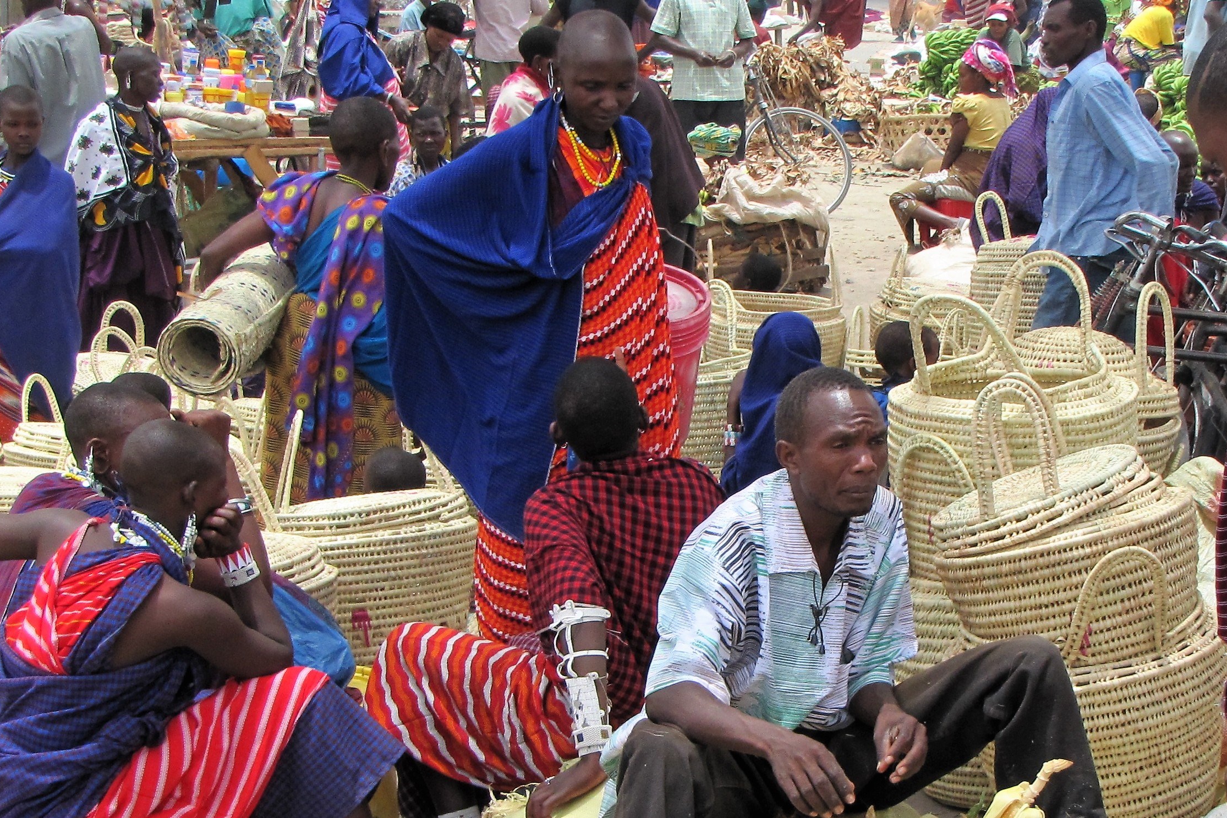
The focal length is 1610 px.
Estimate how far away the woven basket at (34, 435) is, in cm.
470.3
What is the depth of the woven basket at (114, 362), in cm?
543.0
